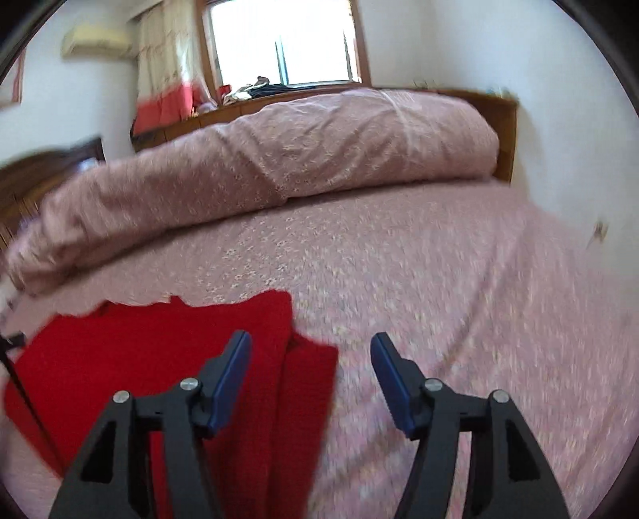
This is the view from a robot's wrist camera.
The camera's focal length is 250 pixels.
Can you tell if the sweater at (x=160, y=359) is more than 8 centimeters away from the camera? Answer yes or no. Yes
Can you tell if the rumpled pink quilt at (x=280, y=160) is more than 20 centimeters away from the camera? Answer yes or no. Yes
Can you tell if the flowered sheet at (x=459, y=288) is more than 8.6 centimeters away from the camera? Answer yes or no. Yes
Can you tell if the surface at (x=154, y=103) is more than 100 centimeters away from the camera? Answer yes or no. Yes
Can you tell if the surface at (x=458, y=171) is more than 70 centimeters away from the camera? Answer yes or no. No
